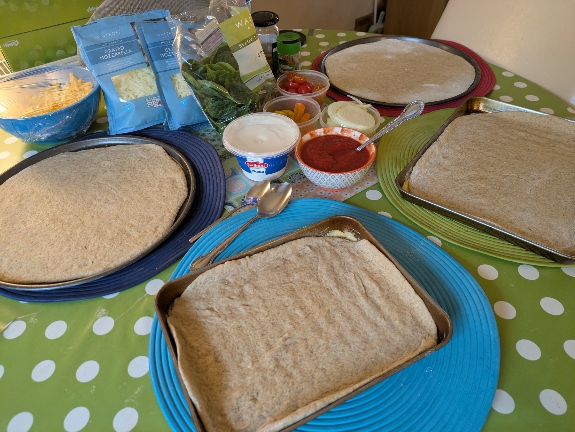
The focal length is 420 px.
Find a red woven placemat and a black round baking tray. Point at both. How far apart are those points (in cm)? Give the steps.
Red woven placemat: at (396, 111), depth ≈ 74.6 cm
Black round baking tray: at (411, 40), depth ≈ 94.2 cm
Offset in the image plane ≈ 22.6 cm
Depth offset = 94.2 - 74.6 = 19.6 cm
Distance = √(offset in the image plane² + depth offset²) = √(22.6² + 19.6²) = 29.9 cm
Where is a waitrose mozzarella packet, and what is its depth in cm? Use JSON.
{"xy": [122, 70], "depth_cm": 67.2}
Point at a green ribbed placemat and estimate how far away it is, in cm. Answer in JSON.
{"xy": [427, 218], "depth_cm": 57.6}
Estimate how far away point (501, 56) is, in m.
0.877
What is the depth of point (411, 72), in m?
0.843
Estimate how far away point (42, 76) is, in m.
0.745
